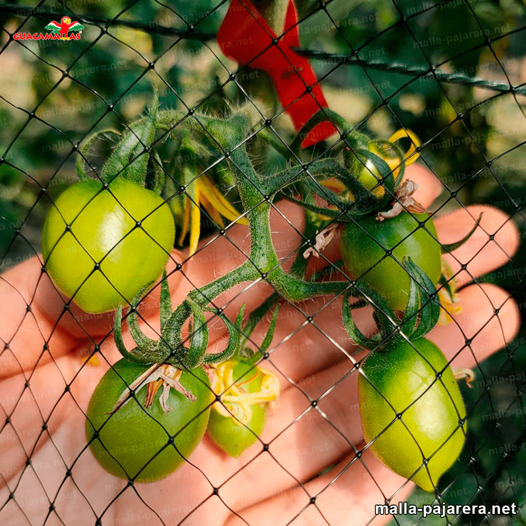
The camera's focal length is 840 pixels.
Input: Camera-to-tomato calyx at (174, 333) range (centimetres)?
Output: 20.3 cm
Input: Can you estimate how wide the tomato calyx at (174, 333) actually is (centimetres)?
Output: 3.0 cm
Input: i wonder if the green tomato at (416, 409) is wider than 1 cm
Output: Yes
Input: What's the biggest dimension of the curled green sepal at (134, 150) (centimetres)?
Output: 2.5 cm
